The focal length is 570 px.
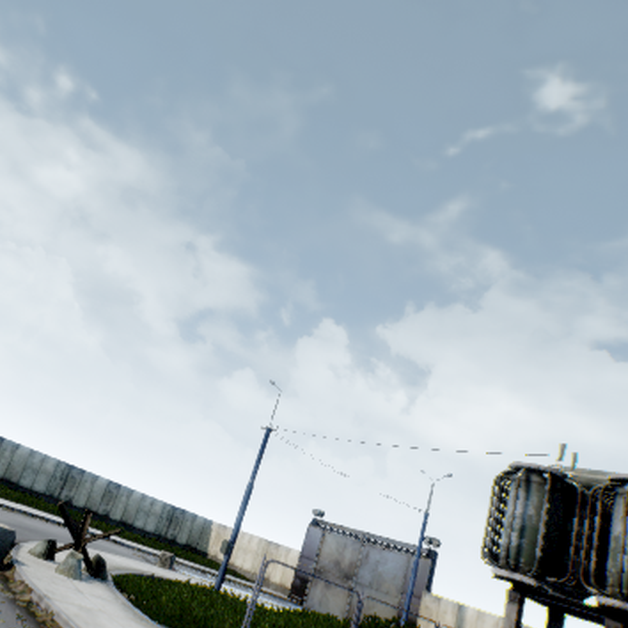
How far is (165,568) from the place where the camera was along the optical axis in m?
27.1

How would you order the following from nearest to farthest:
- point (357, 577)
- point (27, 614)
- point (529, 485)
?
point (27, 614), point (529, 485), point (357, 577)

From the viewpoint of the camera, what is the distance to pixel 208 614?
50.7 feet

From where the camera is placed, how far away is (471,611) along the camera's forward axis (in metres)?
34.8

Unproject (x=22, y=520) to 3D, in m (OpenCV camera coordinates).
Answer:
(-13.82, 9.82, 24.50)

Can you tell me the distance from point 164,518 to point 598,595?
42409 mm

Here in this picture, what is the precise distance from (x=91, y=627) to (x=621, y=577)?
1123 centimetres

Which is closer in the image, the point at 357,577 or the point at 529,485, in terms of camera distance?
the point at 529,485

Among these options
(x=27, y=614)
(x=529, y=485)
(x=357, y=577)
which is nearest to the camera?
(x=27, y=614)

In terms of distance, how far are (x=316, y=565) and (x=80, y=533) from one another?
3158 centimetres

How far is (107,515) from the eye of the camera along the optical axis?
1794 inches

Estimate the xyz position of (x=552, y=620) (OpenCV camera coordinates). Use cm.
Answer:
(598, 809, 1609)

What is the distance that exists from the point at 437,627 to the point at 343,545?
1026 inches

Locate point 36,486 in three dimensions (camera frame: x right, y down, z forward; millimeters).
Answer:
(-22220, 13889, 41586)

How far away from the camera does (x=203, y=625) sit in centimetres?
1432

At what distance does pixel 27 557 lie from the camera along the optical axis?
13927 mm

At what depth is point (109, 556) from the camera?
22186mm

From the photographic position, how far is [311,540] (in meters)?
44.7

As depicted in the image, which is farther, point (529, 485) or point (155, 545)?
point (155, 545)

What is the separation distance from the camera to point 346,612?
131 ft

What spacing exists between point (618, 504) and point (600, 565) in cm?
199

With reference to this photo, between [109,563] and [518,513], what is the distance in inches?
551
